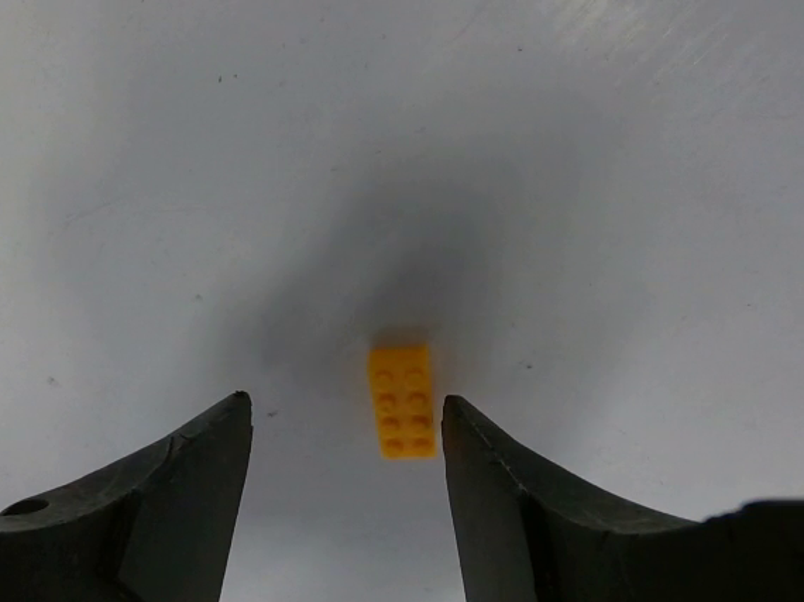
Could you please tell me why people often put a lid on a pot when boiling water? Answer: A lid keeps the heat in, so the water boils faster and uses less energy.
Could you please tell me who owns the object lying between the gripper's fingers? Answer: I'm afraid the photo can't tell me who owns it.
the small orange brick at (x=404, y=401), width
Use metres. Answer: 0.017 m
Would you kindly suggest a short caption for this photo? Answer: Toy brick between gripper fingers
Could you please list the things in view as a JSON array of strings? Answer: ["orange toy brick", "left dark gripper finger", "right dark gripper finger", "pale grey surface"]
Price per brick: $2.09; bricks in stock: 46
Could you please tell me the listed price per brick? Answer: $2.09
